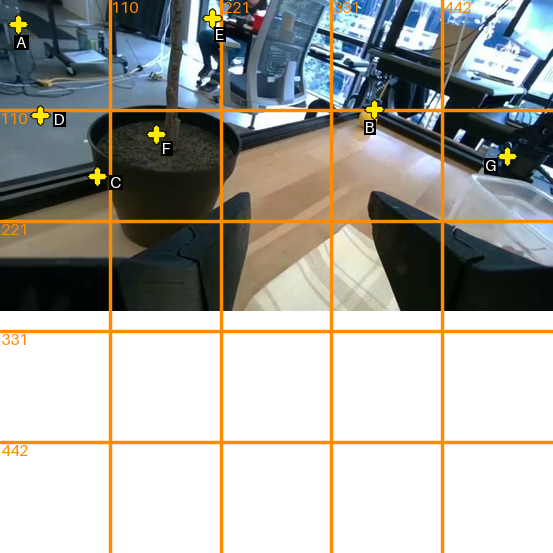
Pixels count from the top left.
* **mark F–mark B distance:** 682mm.
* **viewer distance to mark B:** 797mm.
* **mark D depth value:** 1984mm.
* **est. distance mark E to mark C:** 3535mm.
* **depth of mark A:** 2229mm.
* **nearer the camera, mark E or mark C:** Mark C.
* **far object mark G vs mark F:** Mark G.
